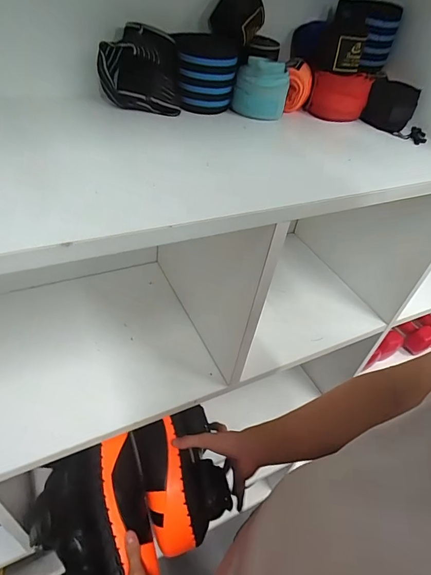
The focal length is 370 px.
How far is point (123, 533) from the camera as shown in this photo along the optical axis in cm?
51.3

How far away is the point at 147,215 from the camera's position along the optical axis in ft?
1.776

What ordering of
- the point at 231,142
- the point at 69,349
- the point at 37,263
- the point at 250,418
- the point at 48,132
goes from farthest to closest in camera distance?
the point at 250,418
the point at 69,349
the point at 231,142
the point at 48,132
the point at 37,263

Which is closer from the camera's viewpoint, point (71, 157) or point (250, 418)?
point (71, 157)

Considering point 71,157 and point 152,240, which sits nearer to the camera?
point 152,240

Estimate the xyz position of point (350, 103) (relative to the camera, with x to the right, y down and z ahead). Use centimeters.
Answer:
(19.8, -27.0, 53.6)

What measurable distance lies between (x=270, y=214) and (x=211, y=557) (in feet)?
4.222

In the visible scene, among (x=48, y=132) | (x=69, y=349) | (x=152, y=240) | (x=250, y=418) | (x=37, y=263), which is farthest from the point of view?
(x=250, y=418)

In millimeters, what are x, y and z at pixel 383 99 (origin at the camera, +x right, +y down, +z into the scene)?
(244, -273, 532)

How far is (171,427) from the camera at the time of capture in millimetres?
610

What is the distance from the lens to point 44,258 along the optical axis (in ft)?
0.868

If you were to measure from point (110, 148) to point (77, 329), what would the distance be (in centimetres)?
27.6

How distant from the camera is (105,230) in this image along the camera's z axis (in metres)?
0.541

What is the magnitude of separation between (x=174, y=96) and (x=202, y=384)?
16.00 inches

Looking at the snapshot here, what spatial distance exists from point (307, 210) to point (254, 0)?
332mm

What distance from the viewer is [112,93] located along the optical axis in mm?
458

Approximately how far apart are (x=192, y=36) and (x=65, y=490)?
0.675 meters

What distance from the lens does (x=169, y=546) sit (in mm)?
567

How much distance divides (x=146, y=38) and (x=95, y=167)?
162mm

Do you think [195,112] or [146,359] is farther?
[146,359]

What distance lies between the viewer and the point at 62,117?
17.33 inches

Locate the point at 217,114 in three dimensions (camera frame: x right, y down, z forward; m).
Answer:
(0.003, -0.238, 0.505)

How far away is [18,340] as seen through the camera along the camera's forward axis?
533 millimetres
